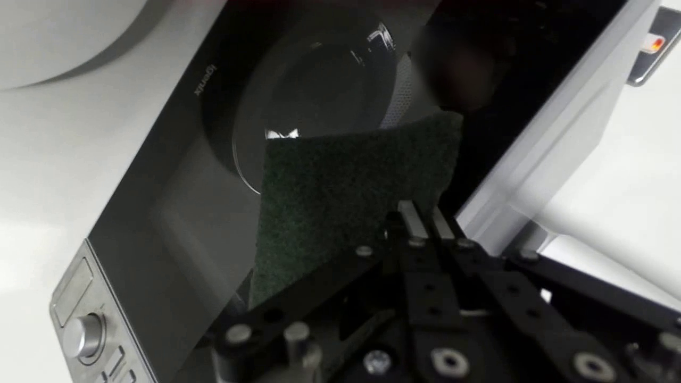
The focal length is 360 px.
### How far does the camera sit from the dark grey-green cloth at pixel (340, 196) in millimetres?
Around 184 millimeters

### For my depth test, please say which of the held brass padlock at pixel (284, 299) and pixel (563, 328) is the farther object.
Not in this picture

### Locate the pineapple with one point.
Not in view

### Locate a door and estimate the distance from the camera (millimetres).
(186, 223), 264 millimeters

